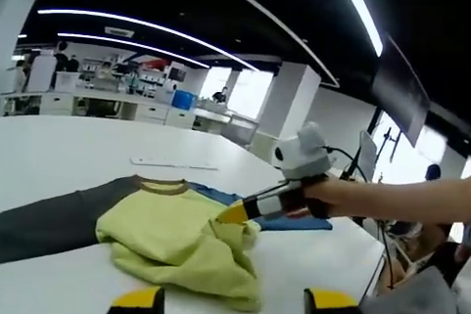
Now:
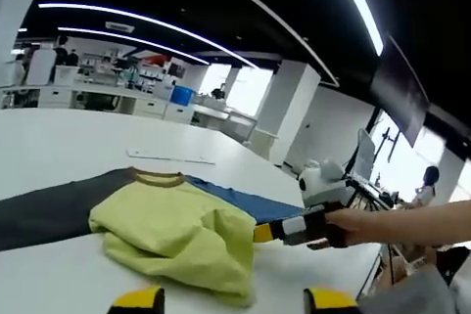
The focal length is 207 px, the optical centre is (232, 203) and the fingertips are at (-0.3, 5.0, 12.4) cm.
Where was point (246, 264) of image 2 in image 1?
[252, 270]
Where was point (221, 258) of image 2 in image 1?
[228, 265]
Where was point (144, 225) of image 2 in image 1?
[151, 234]
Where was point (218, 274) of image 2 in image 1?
[225, 280]
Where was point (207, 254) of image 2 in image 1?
[213, 261]
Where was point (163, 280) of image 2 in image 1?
[171, 287]
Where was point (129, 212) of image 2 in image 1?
[136, 221]
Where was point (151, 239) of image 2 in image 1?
[158, 248]
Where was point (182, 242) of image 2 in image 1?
[189, 250]
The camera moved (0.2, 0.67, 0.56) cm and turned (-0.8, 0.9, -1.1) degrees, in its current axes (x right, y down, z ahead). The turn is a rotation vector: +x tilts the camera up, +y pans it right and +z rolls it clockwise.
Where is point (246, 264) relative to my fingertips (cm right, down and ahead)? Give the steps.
In image 1: (252, 270)
Lens distortion: small
With the camera's turn undone = (252, 270) rotated by (0.8, -0.9, 1.1) degrees = (247, 267)
Disparity in y = 267 − 264 = 3 px, too small to triangulate
Depth by eye ≈ 26.6 cm
Right of the camera ≈ 1.8 cm
Down from the camera ≈ 8.1 cm
From the fingertips = (right, down, depth) − fingertips = (1.8, 8.1, 26.6) − (-0.3, 5.0, 12.4) = (2.1, 3.1, 14.2) cm
Between the fingers? no
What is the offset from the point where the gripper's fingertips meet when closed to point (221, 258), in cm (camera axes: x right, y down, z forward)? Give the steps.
In image 1: (228, 265)
Lens distortion: small
With the camera's turn undone = (228, 265) rotated by (0.8, -0.9, 1.1) degrees = (224, 262)
Disparity in y = 262 − 258 = 4 px, too small to triangulate
Depth by eye ≈ 22.1 cm
Right of the camera = (x − centre x) × depth ÷ focal length = (221 − 232) × 22.1 ÷ 207 = -1.2 cm
Down from the camera = (y − centre y) × depth ÷ focal length = (258 − 203) × 22.1 ÷ 207 = 5.9 cm
From the fingertips = (right, down, depth) − fingertips = (-1.2, 5.9, 22.1) − (-0.3, 5.0, 12.4) = (-0.9, 0.9, 9.7) cm
Between the fingers? no
